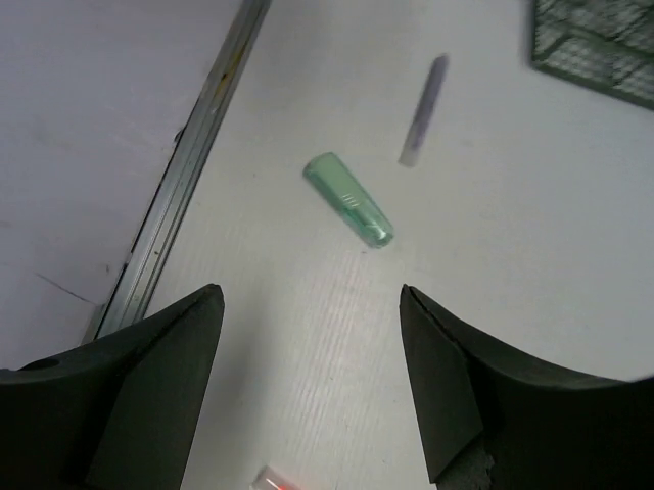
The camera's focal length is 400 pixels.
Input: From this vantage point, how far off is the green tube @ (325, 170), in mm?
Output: ~321 millimeters
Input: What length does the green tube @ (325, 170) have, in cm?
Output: ~9.0 centimeters
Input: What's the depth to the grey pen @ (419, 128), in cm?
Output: ~36.5 centimeters
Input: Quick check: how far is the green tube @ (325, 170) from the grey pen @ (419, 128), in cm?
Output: ~10.8 centimeters
